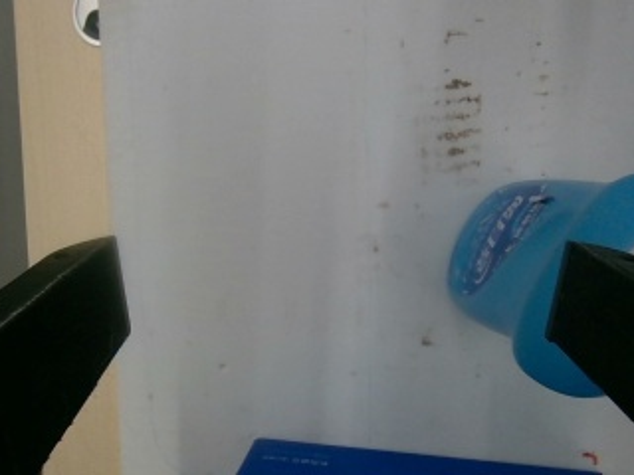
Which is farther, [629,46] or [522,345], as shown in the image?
[629,46]

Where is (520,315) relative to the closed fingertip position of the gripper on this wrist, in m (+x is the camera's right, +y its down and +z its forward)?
(0.075, 0.023, 0.056)

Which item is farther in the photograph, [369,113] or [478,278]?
[369,113]

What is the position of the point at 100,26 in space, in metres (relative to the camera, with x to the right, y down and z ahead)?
(-0.171, -0.166, 0.327)

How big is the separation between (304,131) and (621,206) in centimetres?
21.0

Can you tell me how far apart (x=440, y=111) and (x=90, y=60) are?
0.286m

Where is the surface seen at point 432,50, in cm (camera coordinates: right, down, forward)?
(7.9, -12.8, 29.8)

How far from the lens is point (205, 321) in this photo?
333mm

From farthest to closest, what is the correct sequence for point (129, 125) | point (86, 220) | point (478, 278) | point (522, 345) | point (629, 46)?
point (86, 220) → point (129, 125) → point (629, 46) → point (478, 278) → point (522, 345)

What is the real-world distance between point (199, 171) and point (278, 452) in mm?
219

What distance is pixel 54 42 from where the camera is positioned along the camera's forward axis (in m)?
0.353

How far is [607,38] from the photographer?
0.285 meters

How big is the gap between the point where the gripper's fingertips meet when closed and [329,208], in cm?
20.3

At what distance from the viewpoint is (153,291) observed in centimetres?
33.6

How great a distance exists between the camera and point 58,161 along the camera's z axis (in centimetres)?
36.1

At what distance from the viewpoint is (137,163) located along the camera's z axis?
1.082 ft

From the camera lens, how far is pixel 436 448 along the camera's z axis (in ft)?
1.045

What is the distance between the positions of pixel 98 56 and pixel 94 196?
4.61 inches

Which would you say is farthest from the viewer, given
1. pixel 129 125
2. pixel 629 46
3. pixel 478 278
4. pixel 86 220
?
pixel 86 220

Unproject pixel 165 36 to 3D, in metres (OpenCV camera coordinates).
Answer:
(-0.115, -0.153, 0.319)

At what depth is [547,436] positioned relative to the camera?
0.309m

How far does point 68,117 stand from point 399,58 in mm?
277

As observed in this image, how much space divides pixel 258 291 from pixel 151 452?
0.167 metres

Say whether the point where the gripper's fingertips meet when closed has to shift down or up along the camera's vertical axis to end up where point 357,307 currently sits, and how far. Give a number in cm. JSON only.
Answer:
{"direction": "down", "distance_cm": 4.4}

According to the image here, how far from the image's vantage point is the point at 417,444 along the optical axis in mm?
320

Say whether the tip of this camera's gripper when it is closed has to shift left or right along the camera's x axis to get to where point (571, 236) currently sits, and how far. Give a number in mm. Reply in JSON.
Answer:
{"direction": "right", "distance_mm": 84}
